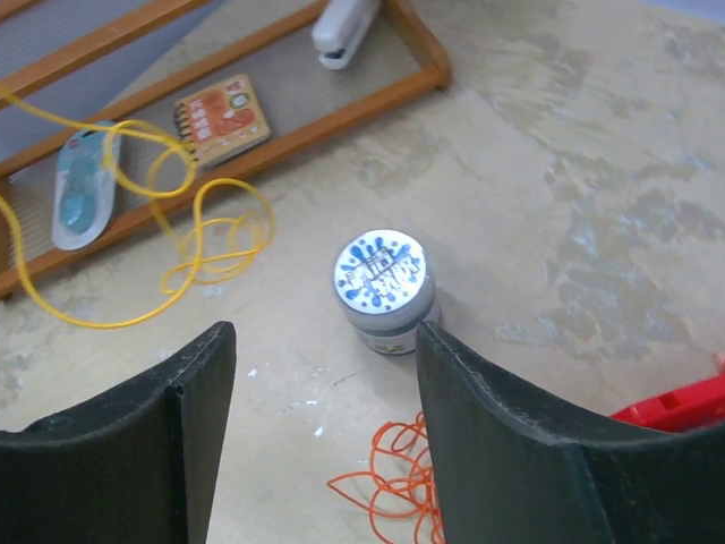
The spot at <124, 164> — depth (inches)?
19.6 inches
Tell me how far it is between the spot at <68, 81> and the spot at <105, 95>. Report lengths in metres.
0.042 metres
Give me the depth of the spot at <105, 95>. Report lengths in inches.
23.0 inches
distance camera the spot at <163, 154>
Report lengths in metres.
0.490 metres
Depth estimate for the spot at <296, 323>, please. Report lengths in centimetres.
38.6 centimetres
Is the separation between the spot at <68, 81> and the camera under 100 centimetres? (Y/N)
Y
